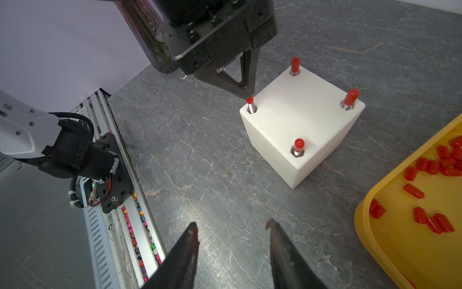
| the yellow tray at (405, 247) offset from gripper (L/R) | 8.6 inches right. |
| forward reach from fingertips to the yellow tray | 2.6 inches. |
| required gripper move to reach the white box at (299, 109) | 3.2 inches right; 1.2 inches up; 5.3 inches forward. |
